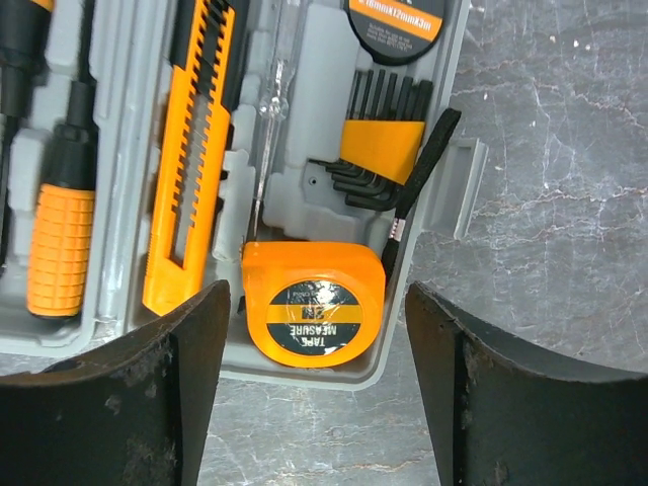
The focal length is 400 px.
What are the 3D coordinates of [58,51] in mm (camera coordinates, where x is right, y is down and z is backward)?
(-100, -73, -148)

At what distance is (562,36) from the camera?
199mm

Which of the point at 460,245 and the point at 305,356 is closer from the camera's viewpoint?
the point at 305,356

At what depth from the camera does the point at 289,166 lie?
0.561ft

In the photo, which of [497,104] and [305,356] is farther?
[497,104]

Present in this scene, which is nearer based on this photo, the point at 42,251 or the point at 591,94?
the point at 42,251

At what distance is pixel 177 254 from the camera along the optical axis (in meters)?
0.165

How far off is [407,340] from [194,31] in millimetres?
175

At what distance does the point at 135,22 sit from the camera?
14.8cm

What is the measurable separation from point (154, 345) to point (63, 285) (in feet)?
0.315

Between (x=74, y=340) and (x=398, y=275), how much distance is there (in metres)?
0.139

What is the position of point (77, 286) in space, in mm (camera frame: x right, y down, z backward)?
(-100, 17, -161)

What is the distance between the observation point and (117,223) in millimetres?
156

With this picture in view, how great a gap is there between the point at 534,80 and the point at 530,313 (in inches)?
4.93

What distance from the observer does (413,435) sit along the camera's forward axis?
225 mm

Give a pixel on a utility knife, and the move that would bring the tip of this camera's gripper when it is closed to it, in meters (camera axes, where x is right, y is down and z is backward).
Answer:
(192, 152), offset (-0.050, -0.055, -0.011)

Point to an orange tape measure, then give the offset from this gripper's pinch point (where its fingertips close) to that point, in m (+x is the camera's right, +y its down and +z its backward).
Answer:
[314, 304], offset (-0.001, 0.007, -0.013)

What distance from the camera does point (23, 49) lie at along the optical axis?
0.480ft

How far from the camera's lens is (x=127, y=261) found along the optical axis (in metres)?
0.159
